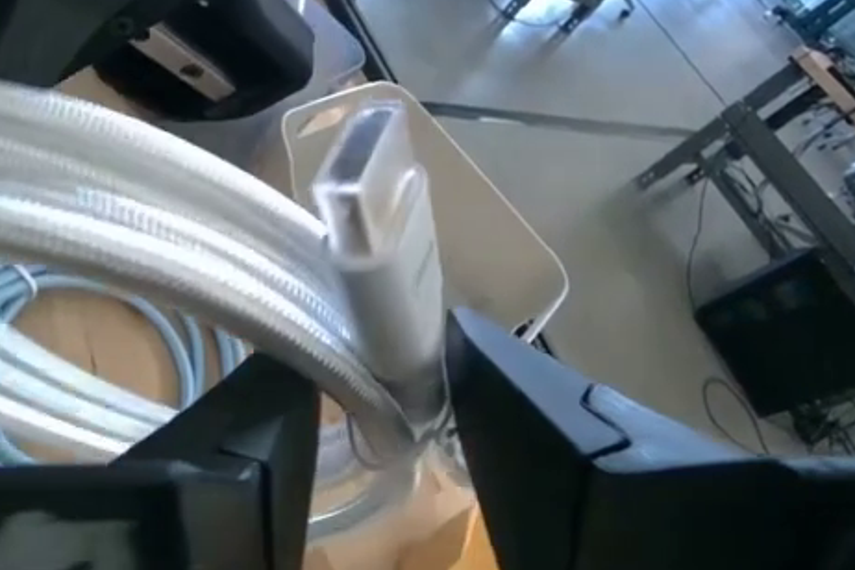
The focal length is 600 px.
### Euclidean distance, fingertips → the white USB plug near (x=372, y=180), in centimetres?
4

